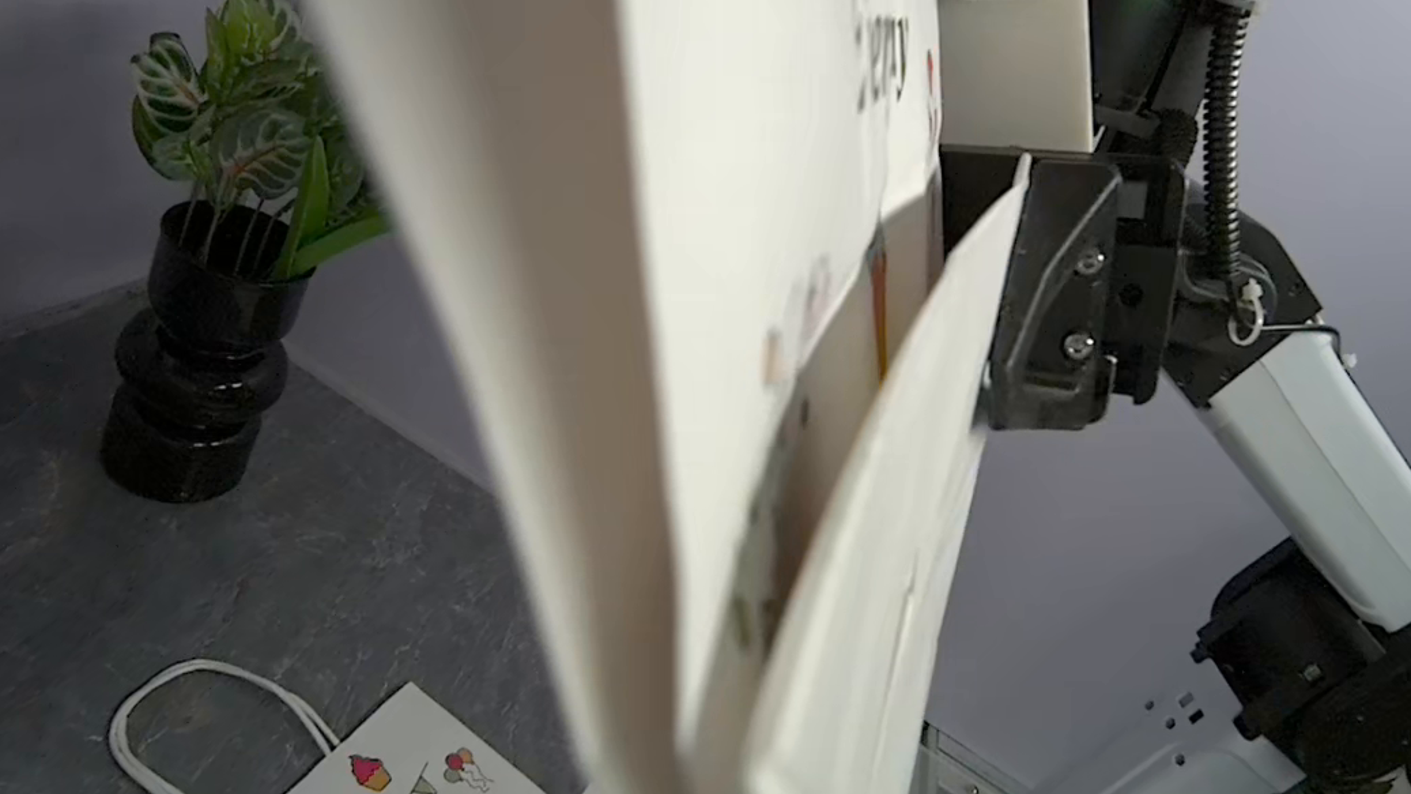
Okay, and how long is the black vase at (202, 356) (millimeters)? 196 mm
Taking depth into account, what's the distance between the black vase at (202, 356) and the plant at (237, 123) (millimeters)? 145 mm
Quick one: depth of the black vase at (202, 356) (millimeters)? 600 mm
